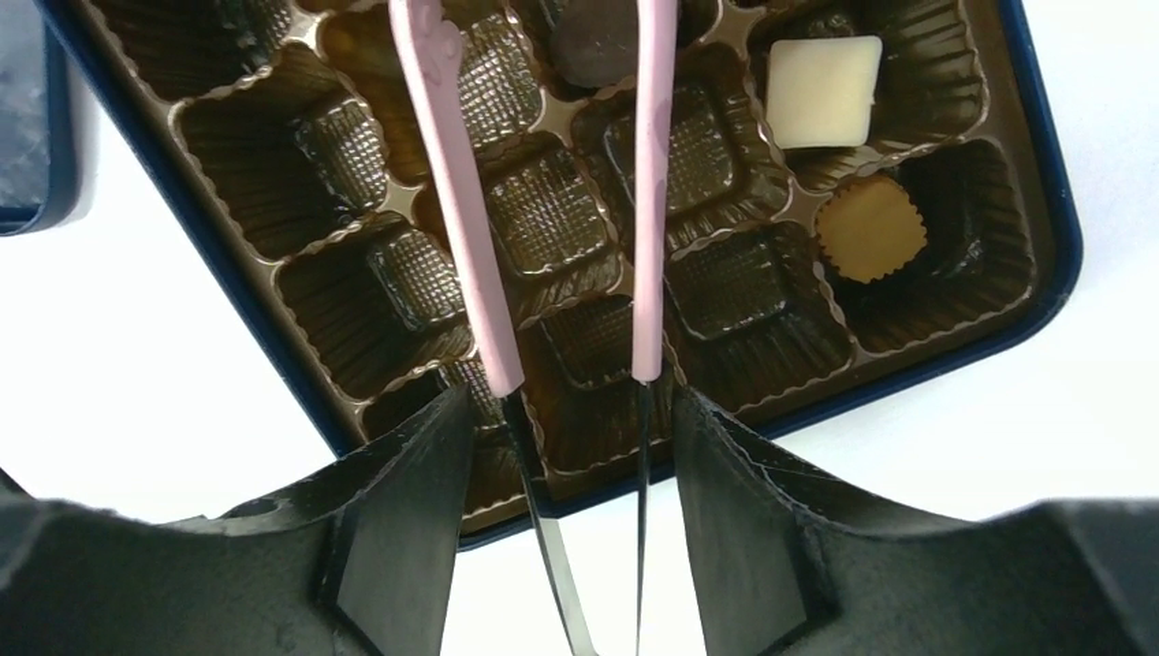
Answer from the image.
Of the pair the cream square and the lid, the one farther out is the lid.
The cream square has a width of 2.8 centimetres.
